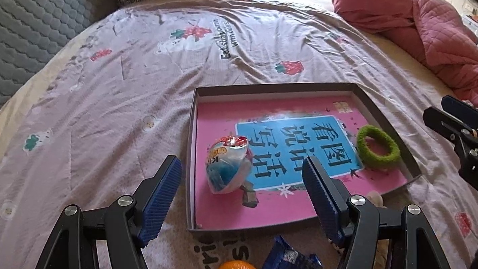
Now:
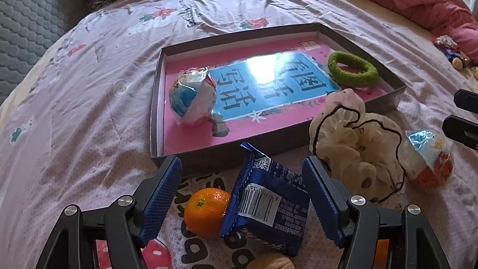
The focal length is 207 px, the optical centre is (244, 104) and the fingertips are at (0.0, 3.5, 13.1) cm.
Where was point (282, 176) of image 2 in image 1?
[303, 264]
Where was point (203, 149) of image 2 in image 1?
[236, 229]
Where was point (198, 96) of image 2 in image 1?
[237, 174]
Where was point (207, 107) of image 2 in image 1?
[242, 180]
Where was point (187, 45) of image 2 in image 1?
[222, 89]
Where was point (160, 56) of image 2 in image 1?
[193, 96]
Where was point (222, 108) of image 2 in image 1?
[253, 175]
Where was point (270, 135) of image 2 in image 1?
[298, 222]
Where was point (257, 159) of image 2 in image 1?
[286, 251]
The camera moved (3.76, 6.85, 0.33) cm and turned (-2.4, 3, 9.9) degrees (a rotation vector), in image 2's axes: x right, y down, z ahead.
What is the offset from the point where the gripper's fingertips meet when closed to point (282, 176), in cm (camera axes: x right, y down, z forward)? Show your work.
In image 1: (303, 264)
Lens distortion: too large to triangulate
Depth by eye ≈ 13.3 cm
Right of the camera ≈ 2.6 cm
Down from the camera ≈ 4.9 cm
From the fingertips = (right, down, depth) − fingertips = (2.6, 4.9, 13.3) − (0.0, 3.5, 13.1) = (2.6, 1.4, 0.2) cm
Between the fingers? maybe
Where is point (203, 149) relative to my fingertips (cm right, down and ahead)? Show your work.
In image 1: (236, 229)
Lens distortion: too large to triangulate
Depth by eye ≈ 16.0 cm
Right of the camera = (x − centre x) × depth / focal length = (203 − 244) × 16.0 / 207 = -3.2 cm
Down from the camera = (y − centre y) × depth / focal length = (149 − 104) × 16.0 / 207 = 3.5 cm
From the fingertips = (right, down, depth) − fingertips = (-3.2, 3.5, 16.0) − (0.0, 3.5, 13.1) = (-3.2, 0.0, 2.9) cm
Between the fingers? no
